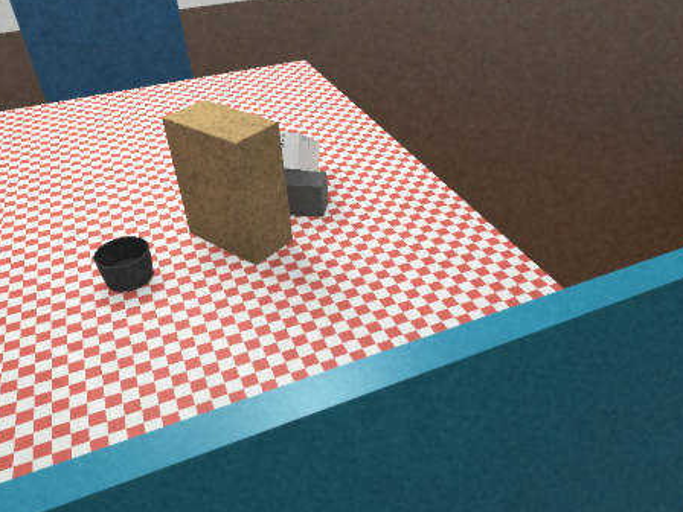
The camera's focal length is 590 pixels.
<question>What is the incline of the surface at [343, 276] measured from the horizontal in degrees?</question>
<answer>0 deg.</answer>
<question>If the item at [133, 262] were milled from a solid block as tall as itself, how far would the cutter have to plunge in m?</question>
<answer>0.027 meters.</answer>
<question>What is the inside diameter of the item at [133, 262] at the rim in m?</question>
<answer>0.056 meters.</answer>
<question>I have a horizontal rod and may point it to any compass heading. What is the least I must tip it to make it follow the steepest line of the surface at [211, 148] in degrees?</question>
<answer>90 deg.</answer>
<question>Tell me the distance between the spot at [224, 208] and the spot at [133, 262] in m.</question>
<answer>0.112 meters.</answer>
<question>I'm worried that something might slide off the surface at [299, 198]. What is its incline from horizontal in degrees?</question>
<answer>90 deg.</answer>
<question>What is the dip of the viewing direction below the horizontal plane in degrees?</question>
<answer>37 deg.</answer>
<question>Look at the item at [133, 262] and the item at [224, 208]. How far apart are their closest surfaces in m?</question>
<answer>0.067 meters.</answer>
